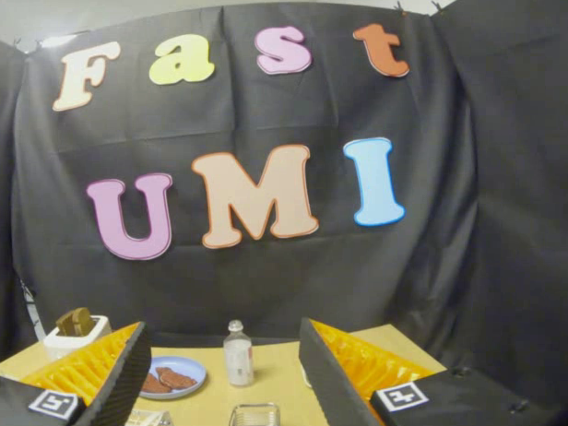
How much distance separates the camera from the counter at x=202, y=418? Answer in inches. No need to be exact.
18
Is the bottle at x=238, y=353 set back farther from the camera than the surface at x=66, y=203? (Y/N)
N
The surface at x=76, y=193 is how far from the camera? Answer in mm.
887
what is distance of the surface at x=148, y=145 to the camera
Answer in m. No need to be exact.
0.92
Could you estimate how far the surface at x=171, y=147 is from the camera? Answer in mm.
924
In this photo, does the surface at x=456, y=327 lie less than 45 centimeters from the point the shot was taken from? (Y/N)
N
